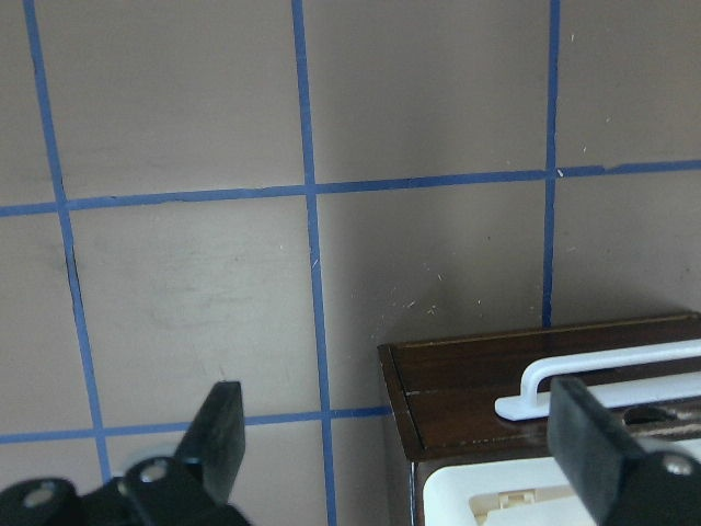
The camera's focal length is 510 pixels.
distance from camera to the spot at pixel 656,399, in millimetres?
about 369 mm
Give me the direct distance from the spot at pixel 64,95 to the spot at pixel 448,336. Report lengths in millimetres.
about 440 mm
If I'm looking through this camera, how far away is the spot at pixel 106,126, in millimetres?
about 480 mm
